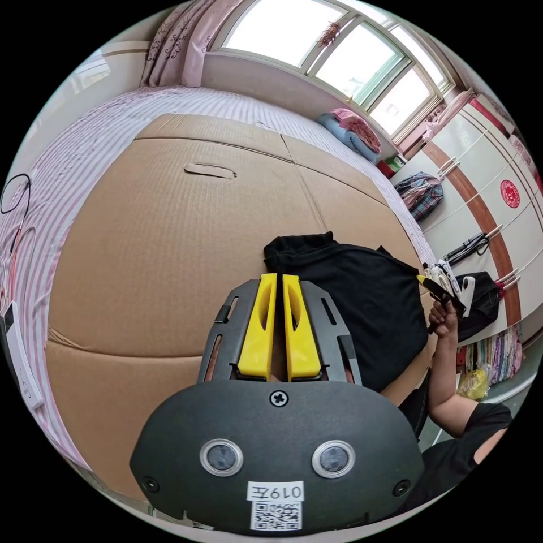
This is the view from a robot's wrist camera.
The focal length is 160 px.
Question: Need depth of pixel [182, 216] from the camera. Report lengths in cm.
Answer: 32.3 cm or so.

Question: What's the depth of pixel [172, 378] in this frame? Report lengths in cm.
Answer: It's roughly 20.4 cm from the lens.

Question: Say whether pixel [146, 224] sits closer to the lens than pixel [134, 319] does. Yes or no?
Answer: No

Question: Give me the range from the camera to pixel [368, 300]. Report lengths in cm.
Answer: It's 44.7 cm away.

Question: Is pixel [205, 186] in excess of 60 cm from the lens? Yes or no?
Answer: No

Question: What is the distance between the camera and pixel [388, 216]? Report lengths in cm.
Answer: 95.9 cm.

